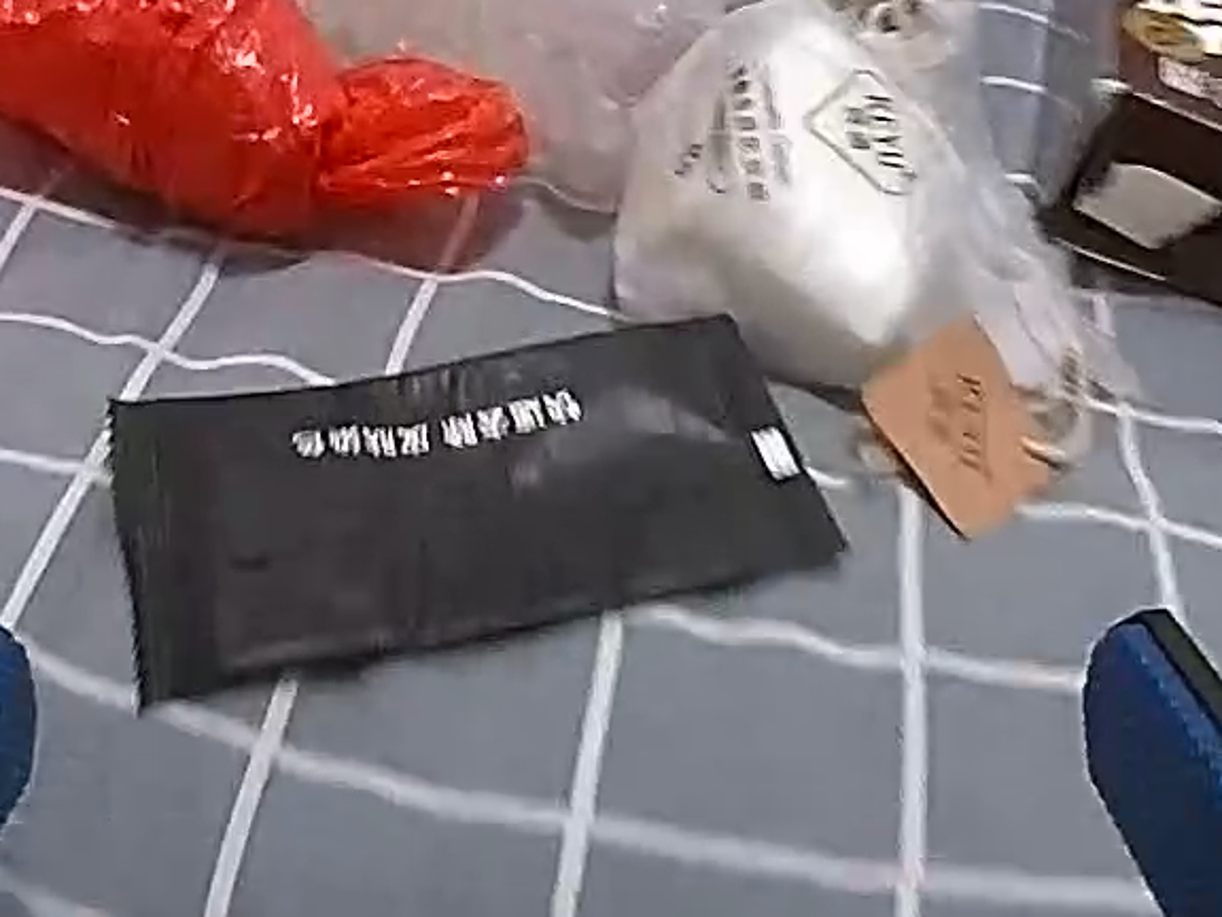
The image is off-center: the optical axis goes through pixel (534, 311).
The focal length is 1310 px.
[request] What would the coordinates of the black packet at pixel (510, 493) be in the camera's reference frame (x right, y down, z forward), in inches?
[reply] (-0.4, 1.5, 8.6)
